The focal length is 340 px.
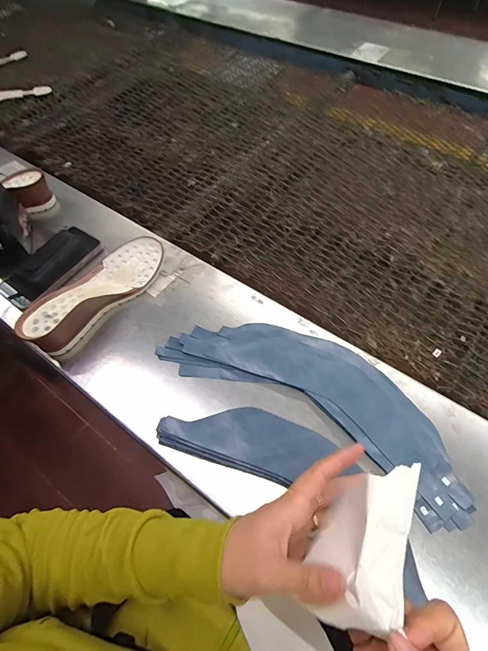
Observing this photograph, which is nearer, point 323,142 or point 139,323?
point 139,323

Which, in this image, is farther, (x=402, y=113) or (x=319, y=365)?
(x=402, y=113)

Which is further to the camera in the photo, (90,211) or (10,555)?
(90,211)

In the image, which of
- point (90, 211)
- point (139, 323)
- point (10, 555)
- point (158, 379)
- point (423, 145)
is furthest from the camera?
point (423, 145)

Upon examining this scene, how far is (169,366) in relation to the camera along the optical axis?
0.46m

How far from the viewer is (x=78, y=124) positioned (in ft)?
2.81

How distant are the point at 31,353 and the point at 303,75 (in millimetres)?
1301

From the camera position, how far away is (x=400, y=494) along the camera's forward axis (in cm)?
23.5

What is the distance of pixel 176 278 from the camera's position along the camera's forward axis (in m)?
0.54

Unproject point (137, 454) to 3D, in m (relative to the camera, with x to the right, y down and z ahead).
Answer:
(-0.351, 0.426, 1.123)

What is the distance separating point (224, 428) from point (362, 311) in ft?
0.93

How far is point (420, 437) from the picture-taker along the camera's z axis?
1.259 feet

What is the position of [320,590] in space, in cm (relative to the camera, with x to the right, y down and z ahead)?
(4.5, 15.8, 20.3)

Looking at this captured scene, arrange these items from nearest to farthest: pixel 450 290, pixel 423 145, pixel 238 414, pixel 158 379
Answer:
pixel 238 414, pixel 158 379, pixel 450 290, pixel 423 145

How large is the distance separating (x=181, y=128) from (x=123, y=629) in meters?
0.92

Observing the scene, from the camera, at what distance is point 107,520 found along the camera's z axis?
29.9 centimetres

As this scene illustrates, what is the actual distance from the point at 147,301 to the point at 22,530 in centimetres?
31.1

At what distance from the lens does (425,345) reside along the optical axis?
49.1 centimetres

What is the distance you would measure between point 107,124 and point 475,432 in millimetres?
972

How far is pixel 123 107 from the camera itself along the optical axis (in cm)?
85.5

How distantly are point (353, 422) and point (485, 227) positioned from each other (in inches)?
18.44

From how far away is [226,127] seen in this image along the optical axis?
0.78 metres

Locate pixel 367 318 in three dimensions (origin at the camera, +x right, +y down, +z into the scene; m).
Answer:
(0.188, -0.010, 0.520)
